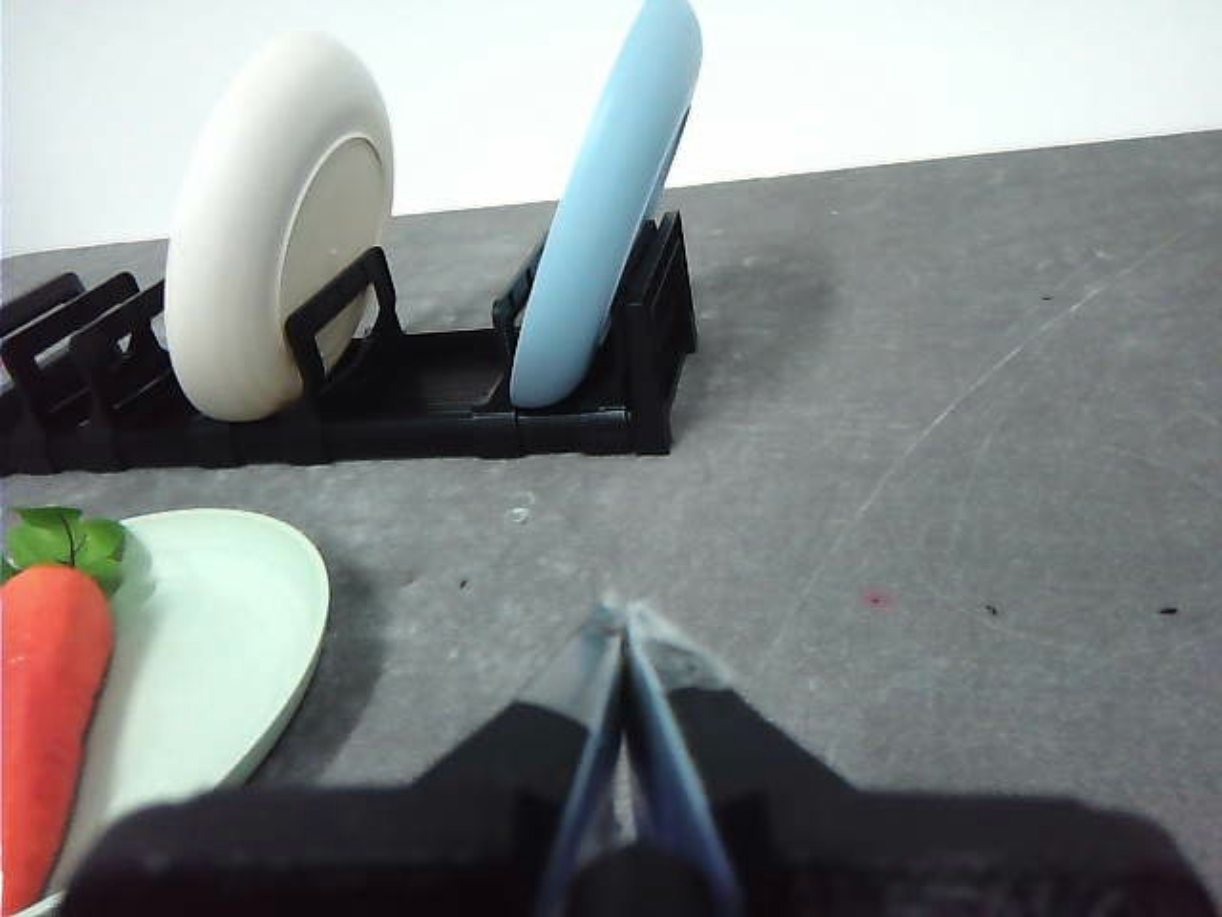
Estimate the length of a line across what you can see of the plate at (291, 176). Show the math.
Physical span ≈ 17.4 cm
Edges: (187, 394), (355, 57)
Span in pixels = √((355 − 187)² + (394 − 57)²) = 377 px
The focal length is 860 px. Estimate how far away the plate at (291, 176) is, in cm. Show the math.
Depth = focal length × physical span ÷ span in pixels = 860 × 17.4 ÷ 377 = 39.7 cm
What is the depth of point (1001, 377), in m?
0.41
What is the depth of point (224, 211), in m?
0.35
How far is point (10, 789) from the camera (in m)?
0.26
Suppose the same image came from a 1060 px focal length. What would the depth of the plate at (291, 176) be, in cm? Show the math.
Depth = focal length × physical span ÷ span in pixels = 1060 × 17.4 ÷ 377 = 48.9 cm
